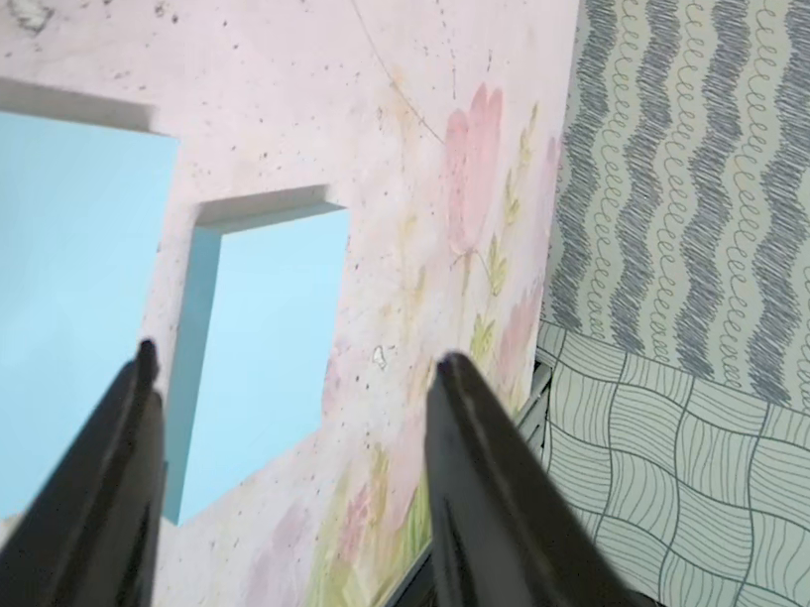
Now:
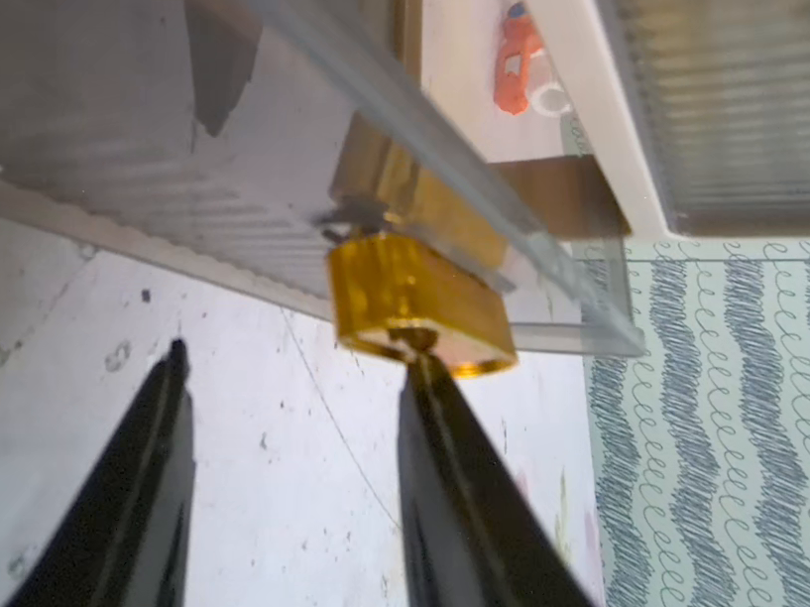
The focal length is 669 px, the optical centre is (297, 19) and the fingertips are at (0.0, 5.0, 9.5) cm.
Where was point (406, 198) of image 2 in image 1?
out of view
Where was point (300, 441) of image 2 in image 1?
[328, 6]
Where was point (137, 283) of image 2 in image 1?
out of view
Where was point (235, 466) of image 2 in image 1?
[282, 7]
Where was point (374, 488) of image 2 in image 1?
[379, 54]
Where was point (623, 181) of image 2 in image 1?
out of view
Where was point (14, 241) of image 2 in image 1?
out of view
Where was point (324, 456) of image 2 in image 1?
[345, 21]
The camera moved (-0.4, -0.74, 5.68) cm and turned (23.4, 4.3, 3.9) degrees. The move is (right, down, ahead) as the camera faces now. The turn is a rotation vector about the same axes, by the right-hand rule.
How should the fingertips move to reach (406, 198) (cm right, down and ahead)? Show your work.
Match in image 1: out of view, so can't triangulate
Depth ≈ 9.6 cm
Right of the camera ≈ 1.6 cm
Down from the camera ≈ 2.4 cm
From the fingertips = (right, down, depth) - fingertips = (1.6, 2.4, 9.6) - (0.0, 5.0, 9.5) = (1.6, -2.6, 0.1) cm
Between the fingers? no
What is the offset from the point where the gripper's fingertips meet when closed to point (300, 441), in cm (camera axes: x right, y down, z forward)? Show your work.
Match in image 1: (328, 6)
Lens distortion: small, but non-square pixels can throw off triangulation
Depth ≈ 17.1 cm
Right of the camera ≈ 0.1 cm
Down from the camera ≈ 10.1 cm
From the fingertips = (right, down, depth) - fingertips = (0.1, 10.1, 17.1) - (0.0, 5.0, 9.5) = (0.1, 5.1, 7.6) cm
Between the fingers? no
